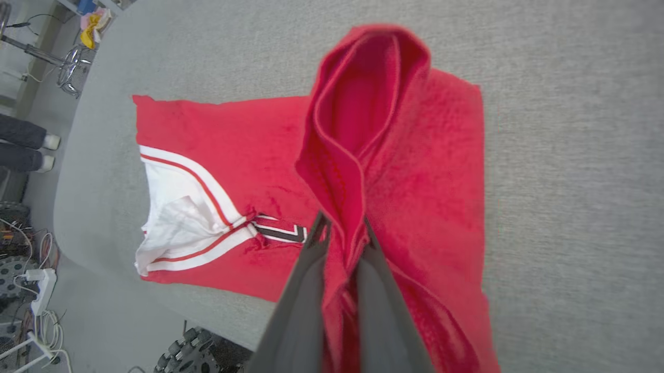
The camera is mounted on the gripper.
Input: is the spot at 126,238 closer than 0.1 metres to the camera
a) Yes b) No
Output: b
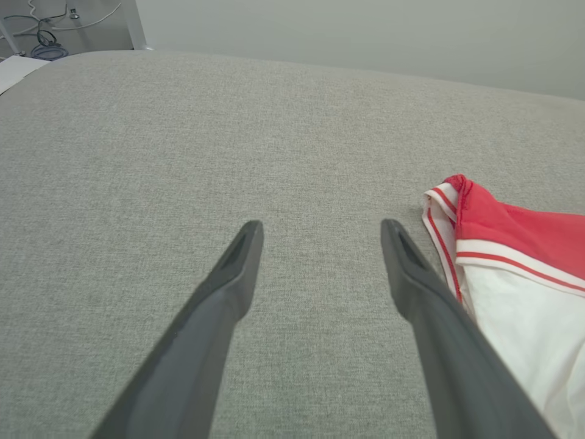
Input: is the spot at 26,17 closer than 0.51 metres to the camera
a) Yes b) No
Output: b
